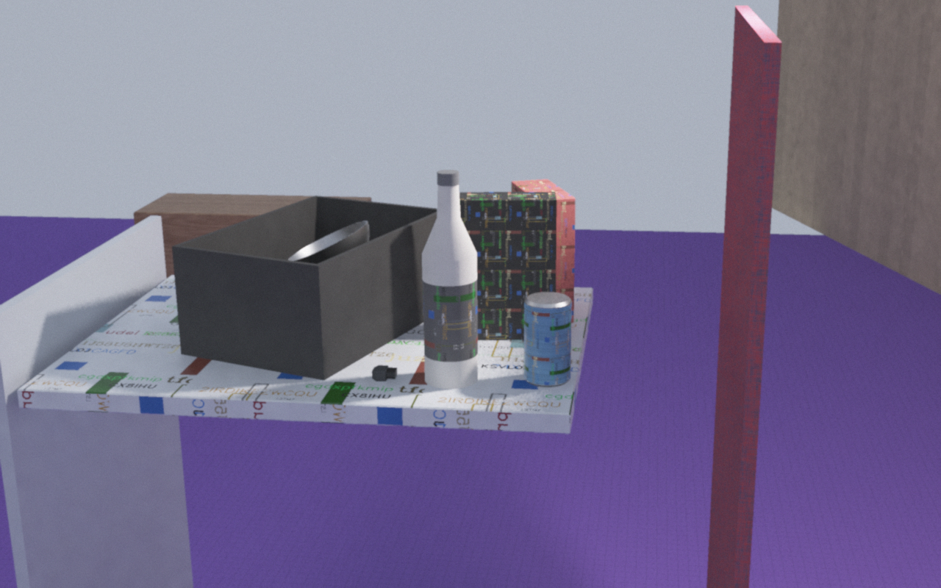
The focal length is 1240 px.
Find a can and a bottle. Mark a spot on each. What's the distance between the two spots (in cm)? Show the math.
Can: pixel (547, 339), depth ≈ 171.4 cm
Bottle: pixel (450, 294), depth ≈ 169.7 cm
Offset in the image plane ≈ 14.7 cm
Depth offset = 171.4 - 169.7 = 1.7 cm
Straight-line distance = sqrt(offset in the image plane^2 + depth offset^2) = sqrt(14.7^2 + 1.7^2) = 14.8 cm
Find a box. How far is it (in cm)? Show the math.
Pixel: (510, 255)
Edges: (507, 192), (507, 339)
Size in the image = 339 - 192 = 147 px
Physical size ≈ 23.1 cm
Distance from the camera = focal length * physical size / size in the image = 1240 * 23.1 / 147 = 194.9 cm
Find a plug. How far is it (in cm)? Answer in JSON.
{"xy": [384, 373], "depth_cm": 176.2}
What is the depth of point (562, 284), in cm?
198.7
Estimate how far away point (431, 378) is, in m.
1.744
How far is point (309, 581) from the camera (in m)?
3.090
